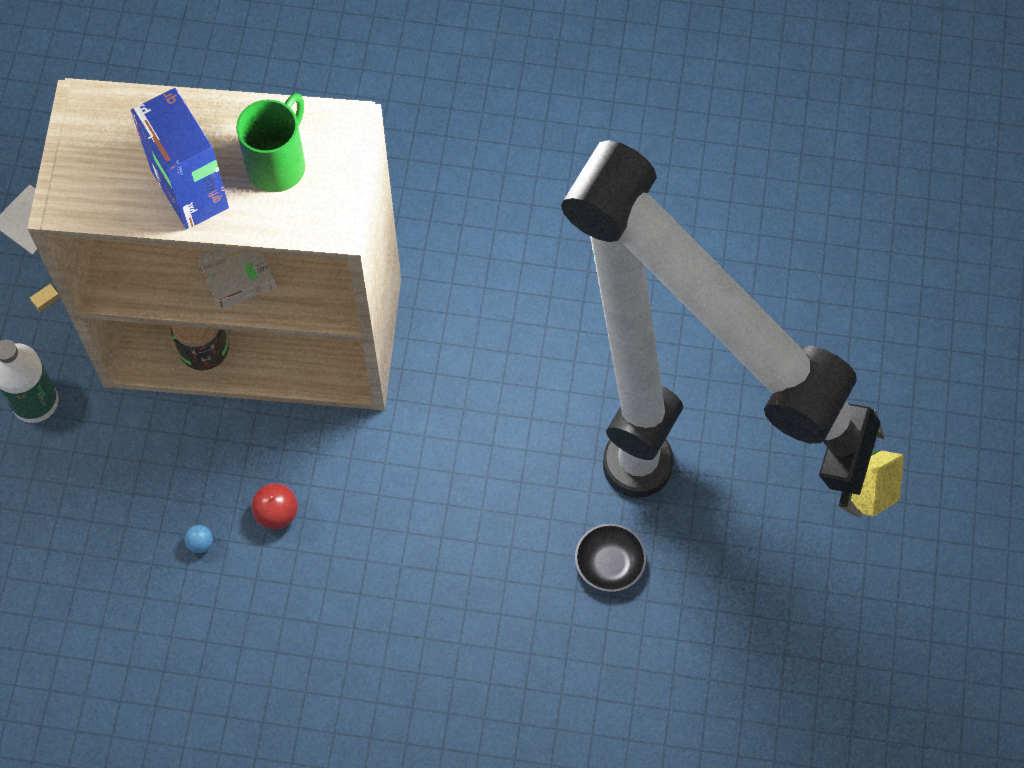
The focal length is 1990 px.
sensor-to-block seen at 45,297 distance - 2.99 m
point 16,594 z distance from camera - 2.83 m
farthest of the ball seen at 198,539 and the box seen at 180,158 - The ball
the sponge seen at 880,483 z-depth - 2.49 m
range to point 644,407 - 2.64 m
distance between the sponge seen at 880,483 and the block seen at 45,297 - 1.29 m
point 458,414 depth - 2.93 m
